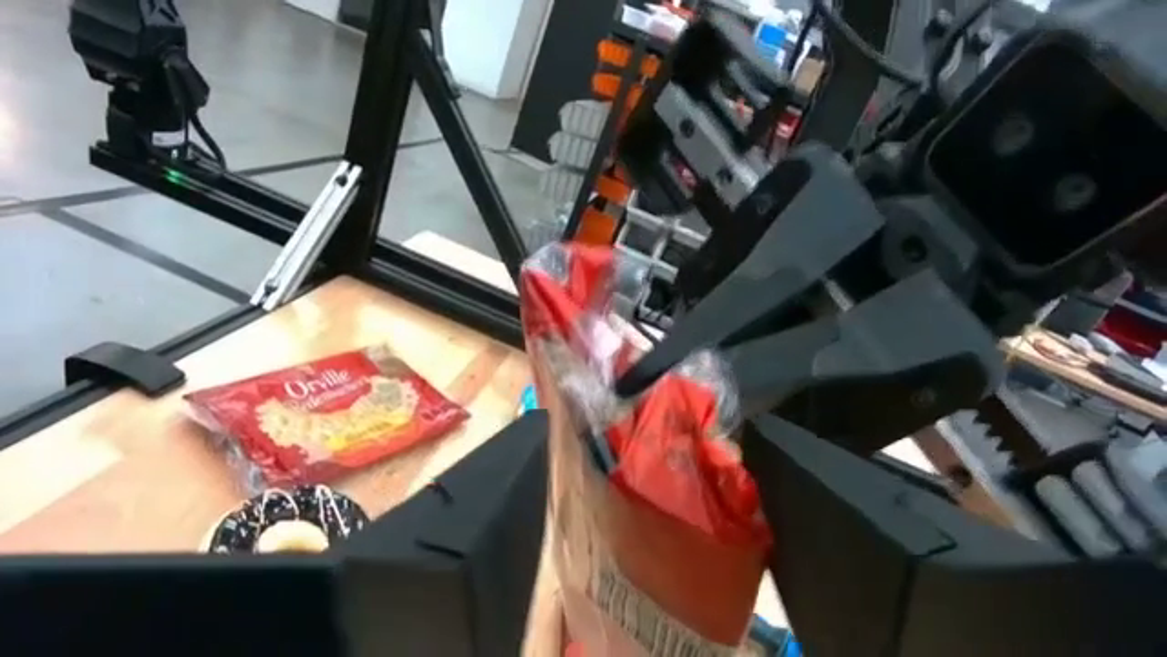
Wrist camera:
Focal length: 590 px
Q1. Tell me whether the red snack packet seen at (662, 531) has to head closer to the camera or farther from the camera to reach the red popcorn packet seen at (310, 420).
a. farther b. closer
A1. a. farther

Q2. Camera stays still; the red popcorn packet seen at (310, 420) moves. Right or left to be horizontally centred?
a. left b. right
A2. b. right

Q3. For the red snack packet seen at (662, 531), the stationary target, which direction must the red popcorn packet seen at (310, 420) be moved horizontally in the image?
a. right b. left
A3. a. right

